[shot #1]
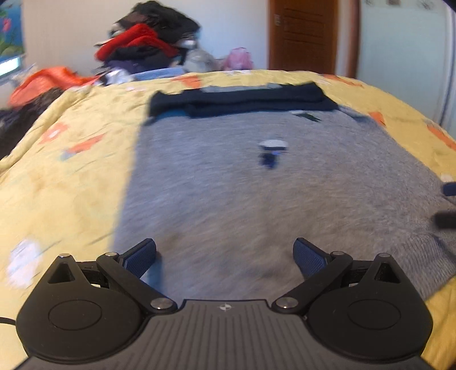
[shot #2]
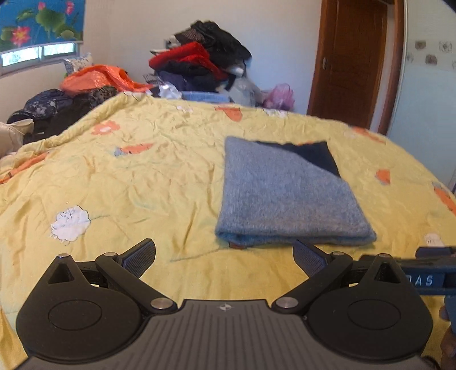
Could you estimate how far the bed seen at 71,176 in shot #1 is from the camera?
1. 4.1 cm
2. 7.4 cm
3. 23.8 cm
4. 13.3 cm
3. 23.8 cm
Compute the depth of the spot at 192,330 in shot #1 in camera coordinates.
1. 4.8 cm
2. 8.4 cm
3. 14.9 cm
1. 4.8 cm
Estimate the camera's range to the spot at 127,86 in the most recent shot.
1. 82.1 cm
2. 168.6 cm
1. 82.1 cm
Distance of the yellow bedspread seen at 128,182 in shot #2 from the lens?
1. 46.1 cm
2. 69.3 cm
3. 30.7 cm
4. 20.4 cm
3. 30.7 cm
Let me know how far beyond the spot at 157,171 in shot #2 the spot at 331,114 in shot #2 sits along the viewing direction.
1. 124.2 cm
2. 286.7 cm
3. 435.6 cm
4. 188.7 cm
4. 188.7 cm
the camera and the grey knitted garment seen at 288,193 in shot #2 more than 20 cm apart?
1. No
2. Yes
2. Yes
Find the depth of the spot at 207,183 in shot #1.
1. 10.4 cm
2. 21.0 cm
2. 21.0 cm
